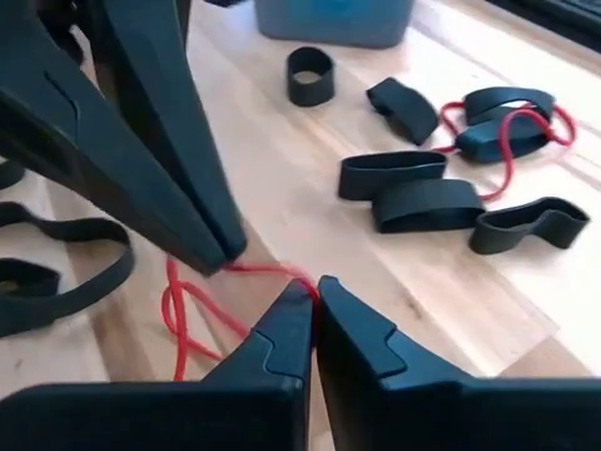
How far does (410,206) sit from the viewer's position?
205 mm

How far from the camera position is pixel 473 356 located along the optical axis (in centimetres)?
17.2

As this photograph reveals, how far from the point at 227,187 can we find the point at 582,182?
0.768ft

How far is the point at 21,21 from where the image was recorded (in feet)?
0.235

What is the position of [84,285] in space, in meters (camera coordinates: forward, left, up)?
(0.171, 0.094, -0.026)

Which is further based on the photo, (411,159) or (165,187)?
(411,159)

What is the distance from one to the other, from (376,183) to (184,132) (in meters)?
0.145

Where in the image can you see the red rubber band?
(272, 268)

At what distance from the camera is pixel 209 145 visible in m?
0.086

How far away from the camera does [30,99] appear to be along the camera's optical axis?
0.072 meters

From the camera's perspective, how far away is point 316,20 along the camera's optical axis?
31.8 cm

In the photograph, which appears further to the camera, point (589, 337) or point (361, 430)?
point (589, 337)

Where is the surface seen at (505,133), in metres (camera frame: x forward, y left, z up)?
(0.234, -0.115, 0.052)

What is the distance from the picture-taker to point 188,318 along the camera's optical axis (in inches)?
6.99

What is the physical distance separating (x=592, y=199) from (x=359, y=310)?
212 millimetres

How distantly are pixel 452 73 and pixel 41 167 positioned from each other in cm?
29.4

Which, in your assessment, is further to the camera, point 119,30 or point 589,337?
point 589,337

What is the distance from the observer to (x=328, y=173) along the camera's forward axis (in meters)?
0.238
